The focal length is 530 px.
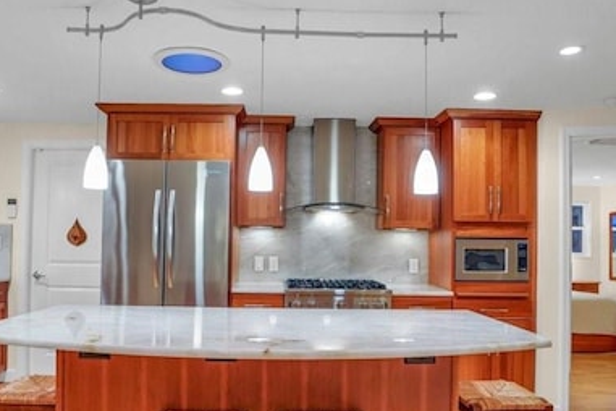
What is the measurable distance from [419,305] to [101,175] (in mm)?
2443

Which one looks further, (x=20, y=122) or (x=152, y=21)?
(x=20, y=122)

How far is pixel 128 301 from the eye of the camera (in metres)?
3.66

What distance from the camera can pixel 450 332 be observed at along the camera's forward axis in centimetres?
204

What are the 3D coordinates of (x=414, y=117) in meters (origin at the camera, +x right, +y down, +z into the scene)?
(0.83, -0.68, 4.27)

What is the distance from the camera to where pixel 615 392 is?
461cm

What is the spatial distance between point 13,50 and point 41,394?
1809mm

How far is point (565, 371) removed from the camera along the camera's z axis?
386cm

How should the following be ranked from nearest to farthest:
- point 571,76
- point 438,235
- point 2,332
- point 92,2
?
1. point 2,332
2. point 92,2
3. point 571,76
4. point 438,235

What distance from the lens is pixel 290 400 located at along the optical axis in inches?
78.7

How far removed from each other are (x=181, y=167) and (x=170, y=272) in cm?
76

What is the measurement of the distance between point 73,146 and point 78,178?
277 mm

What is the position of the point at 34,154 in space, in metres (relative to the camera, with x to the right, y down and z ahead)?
(-2.36, -0.44, 4.49)

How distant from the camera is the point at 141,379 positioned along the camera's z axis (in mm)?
1979

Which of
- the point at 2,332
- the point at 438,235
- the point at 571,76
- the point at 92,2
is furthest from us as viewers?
the point at 438,235

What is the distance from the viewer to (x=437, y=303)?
387 centimetres

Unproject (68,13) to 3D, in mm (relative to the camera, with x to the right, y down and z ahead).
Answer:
(-1064, -846, 2352)

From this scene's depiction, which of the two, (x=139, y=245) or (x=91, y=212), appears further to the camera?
(x=91, y=212)

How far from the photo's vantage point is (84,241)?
4449 millimetres

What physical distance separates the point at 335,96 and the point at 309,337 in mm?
2192

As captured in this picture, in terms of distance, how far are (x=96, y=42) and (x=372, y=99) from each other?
1.87 meters

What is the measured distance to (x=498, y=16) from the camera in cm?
242

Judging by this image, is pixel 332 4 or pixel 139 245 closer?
pixel 332 4
